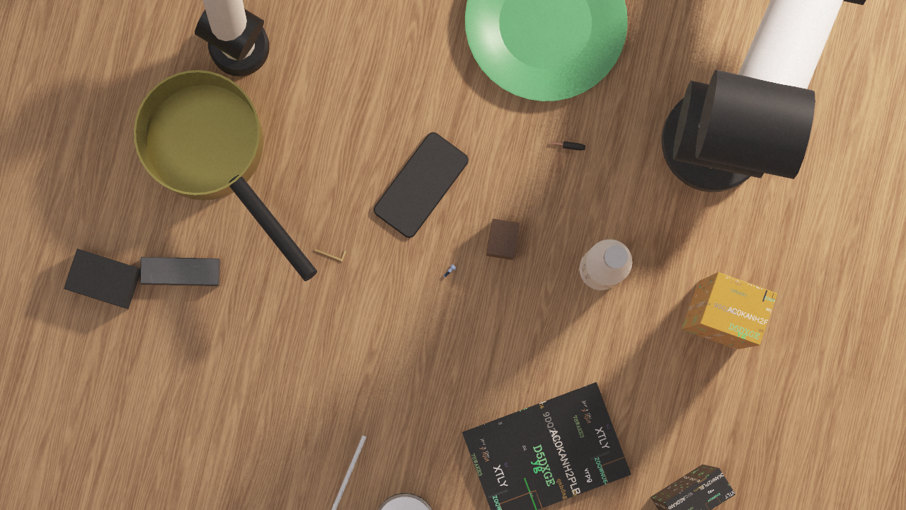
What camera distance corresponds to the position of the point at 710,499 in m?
2.626

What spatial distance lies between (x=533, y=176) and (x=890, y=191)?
50.0cm

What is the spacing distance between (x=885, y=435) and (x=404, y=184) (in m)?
0.753

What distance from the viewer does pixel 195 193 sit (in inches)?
107.01

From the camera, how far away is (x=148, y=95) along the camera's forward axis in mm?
2727

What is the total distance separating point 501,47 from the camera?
2.828 metres

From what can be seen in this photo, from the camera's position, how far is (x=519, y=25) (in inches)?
111.52

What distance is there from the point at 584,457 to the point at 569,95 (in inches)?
19.76

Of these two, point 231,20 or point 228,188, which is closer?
point 231,20

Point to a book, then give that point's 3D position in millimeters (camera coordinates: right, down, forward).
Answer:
[547, 452], at (130, 272, 2779)

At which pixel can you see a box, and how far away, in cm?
(695,491), 262.7 cm

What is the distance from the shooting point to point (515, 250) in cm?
281.3

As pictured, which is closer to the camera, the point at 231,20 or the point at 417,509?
the point at 231,20

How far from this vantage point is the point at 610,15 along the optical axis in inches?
111.24

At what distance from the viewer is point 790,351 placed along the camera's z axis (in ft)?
9.211

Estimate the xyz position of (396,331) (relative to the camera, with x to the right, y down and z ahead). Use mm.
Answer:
(-79, 107, 2803)

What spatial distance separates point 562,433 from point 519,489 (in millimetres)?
98

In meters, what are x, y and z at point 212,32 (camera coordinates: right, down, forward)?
(-0.316, -0.292, 2.649)
